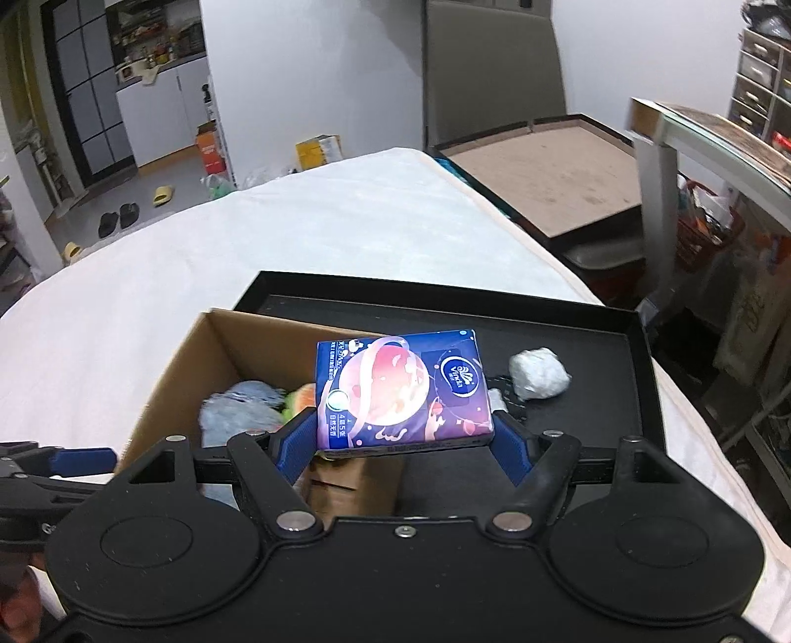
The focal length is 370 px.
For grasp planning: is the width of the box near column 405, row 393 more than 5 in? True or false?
false

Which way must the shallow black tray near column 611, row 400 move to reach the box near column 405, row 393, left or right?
left

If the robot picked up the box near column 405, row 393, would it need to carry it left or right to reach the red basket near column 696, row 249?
right

